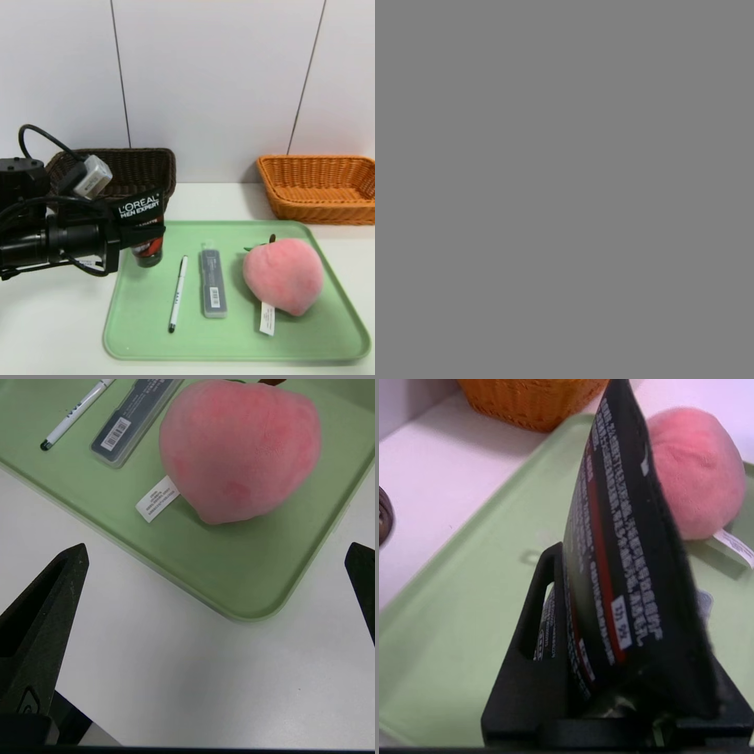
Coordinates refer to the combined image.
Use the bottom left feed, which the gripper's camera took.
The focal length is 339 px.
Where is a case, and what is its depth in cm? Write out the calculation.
Location: (134, 421)
Endpoints: (119, 404), (150, 425)
Apparent span = sqrt((150 - 119)**2 + (425 - 404)**2) = 37 px
Real span ~ 3.7 cm
Distance = focal length * real span / apparent span = 339 * 3.7 / 37 = 33.9 cm
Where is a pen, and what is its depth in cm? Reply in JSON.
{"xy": [75, 413], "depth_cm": 34.3}
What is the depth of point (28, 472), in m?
0.35
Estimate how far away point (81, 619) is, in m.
0.31
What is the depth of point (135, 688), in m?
0.29
